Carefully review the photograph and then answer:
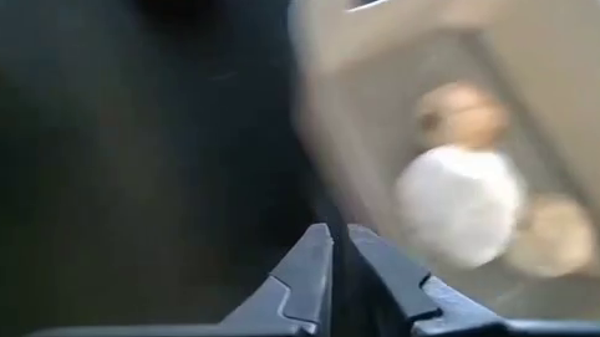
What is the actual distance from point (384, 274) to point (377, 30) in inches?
7.16

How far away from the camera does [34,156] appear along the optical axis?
8.16 inches

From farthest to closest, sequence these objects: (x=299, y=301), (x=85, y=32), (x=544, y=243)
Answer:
1. (x=85, y=32)
2. (x=544, y=243)
3. (x=299, y=301)

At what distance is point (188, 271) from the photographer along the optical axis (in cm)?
20.1

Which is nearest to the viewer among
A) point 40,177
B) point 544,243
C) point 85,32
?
point 544,243

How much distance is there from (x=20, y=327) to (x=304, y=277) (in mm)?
179

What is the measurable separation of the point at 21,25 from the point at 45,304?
153 mm

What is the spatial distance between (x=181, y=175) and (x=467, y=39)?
0.625ft

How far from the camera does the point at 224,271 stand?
0.20 metres

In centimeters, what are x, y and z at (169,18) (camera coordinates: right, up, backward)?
(-7.7, 8.9, -24.0)

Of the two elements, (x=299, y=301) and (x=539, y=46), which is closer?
(x=299, y=301)

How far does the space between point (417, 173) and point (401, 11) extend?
0.09 m

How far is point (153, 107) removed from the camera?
0.731 ft

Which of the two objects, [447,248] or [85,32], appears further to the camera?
[85,32]

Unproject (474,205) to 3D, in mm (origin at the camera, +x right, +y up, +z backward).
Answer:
(78, -17, -178)

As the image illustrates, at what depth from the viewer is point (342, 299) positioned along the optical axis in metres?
0.21

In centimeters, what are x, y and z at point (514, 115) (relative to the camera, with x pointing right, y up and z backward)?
(13.1, 3.3, -24.3)

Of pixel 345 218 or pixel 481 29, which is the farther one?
pixel 481 29

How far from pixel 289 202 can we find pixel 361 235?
12.4 cm

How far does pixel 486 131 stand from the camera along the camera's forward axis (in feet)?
0.66

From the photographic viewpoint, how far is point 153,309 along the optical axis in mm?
194

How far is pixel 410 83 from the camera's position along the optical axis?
0.793 feet

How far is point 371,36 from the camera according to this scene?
228 millimetres
